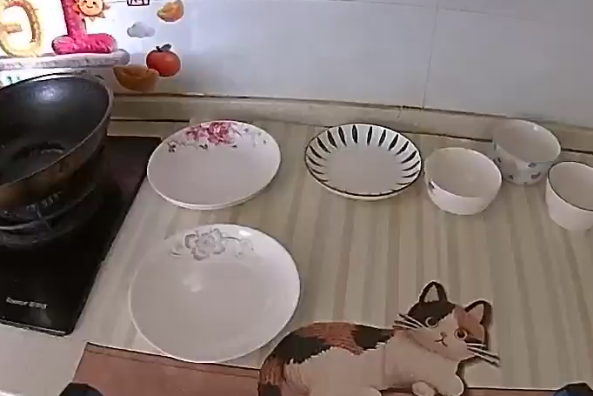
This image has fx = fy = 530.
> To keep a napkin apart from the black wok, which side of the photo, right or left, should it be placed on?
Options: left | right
right
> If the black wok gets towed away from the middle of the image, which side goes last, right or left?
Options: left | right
right
